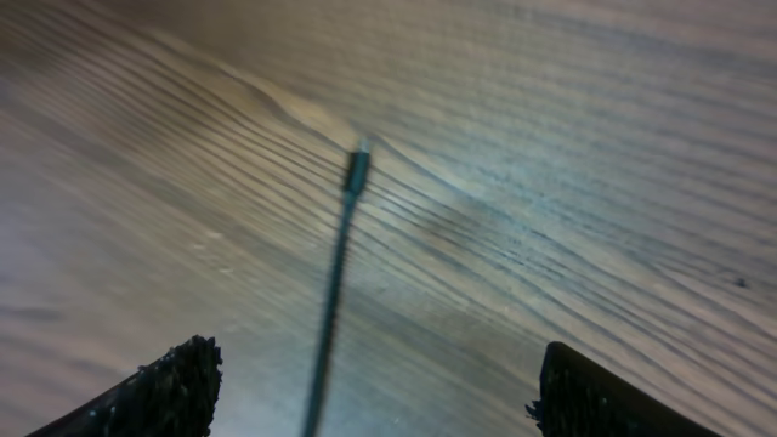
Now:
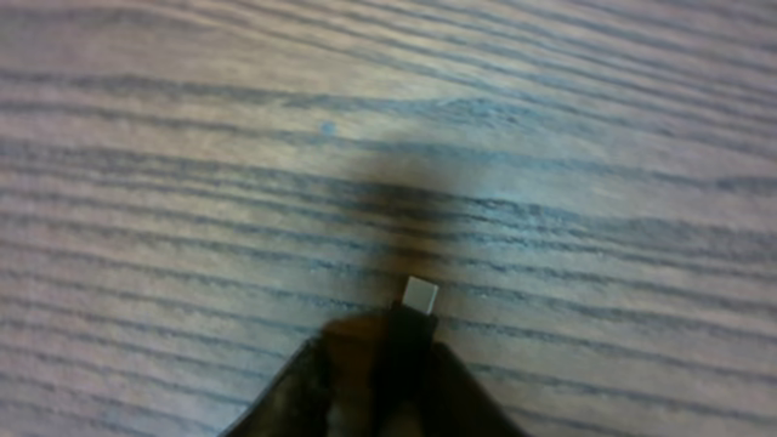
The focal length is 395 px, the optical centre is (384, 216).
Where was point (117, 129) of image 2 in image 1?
out of view
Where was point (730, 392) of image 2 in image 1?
[745, 143]
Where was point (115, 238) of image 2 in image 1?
[410, 24]
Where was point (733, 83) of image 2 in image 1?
out of view
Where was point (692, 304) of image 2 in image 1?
[732, 94]
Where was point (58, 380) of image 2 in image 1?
[367, 93]
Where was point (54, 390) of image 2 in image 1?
[364, 97]
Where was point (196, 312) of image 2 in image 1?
[448, 67]
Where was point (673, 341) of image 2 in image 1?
[716, 113]
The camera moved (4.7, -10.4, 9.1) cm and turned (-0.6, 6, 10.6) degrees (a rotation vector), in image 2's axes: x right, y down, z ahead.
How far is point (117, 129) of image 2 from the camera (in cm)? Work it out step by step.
In image 1: out of view, so can't triangulate
Depth ≈ 10.8 cm
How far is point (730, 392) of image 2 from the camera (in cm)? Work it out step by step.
In image 1: (745, 143)
Lens distortion: small
Corrected for the turn = (745, 143) rotated by (0.6, -6, -10.6) degrees = (659, 88)
Parallax in y = 88 − 392 = -304 px
Pixels from centre = 88 − 216 = -128 px
Depth = (focal length × move down − pixels from centre × move ahead) ÷ parallax = (395 × (-10.4) − (-128) × 9.1) ÷ (-304) = (-4108 − (-1164.8)) ÷ (-304) = -2943.2 ÷ (-304) = 9.7 cm
